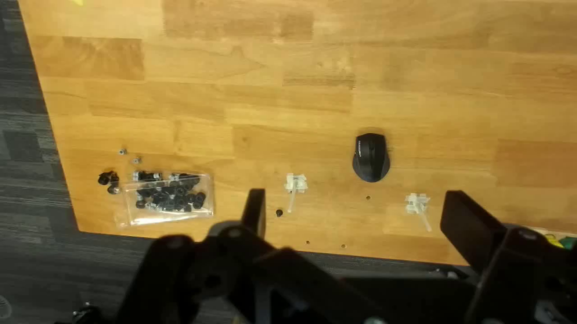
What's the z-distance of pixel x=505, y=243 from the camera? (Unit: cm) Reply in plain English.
Around 10.8 cm.

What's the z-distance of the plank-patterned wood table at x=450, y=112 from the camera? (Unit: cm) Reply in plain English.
Close to 60.8 cm.

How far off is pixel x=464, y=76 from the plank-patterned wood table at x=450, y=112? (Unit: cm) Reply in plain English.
About 6.7 cm, straight-line.

